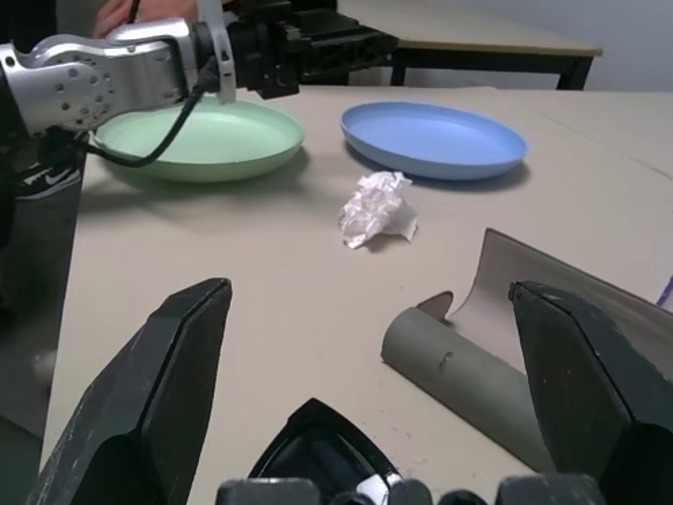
Query: What is the distance between the camera and the point at column 526, row 234, in inches? Tell me briefly.
Result: Approximately 16.4in.
Query: Is the point at column 459, row 252 more distant from the camera than 7in?
Result: Yep
Query: Taking the point at column 228, row 374 as the reference, how far behind it is the point at column 561, row 56 in depth, in inches? Answer in a sentence.
Result: The point at column 561, row 56 is 44.7in farther back.
Query: The point at column 168, row 221 closer than the point at column 371, row 424?
Result: Nope
Query: Estimate the camera's range to the point at column 641, row 194. Measure in inches. Answer in a sentence.
Result: It's about 20.6in away.
Query: Estimate the true distance between the point at column 526, row 234 and the point at column 371, row 424. Measure in inches. Tell me briefly.
Result: 9.5in or so.
